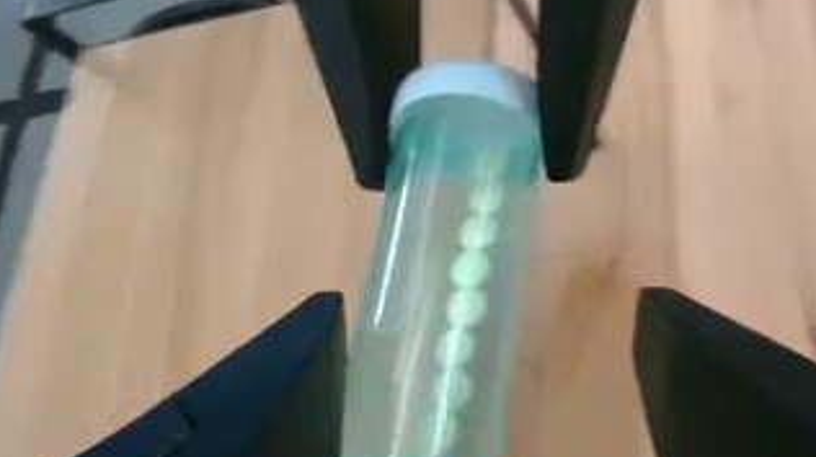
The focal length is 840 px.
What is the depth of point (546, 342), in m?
0.383
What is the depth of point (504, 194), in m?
0.120
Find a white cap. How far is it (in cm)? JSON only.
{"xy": [484, 81], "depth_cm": 12.6}
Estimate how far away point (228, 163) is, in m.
0.309
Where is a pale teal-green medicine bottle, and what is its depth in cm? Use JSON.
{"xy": [437, 329], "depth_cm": 10.8}
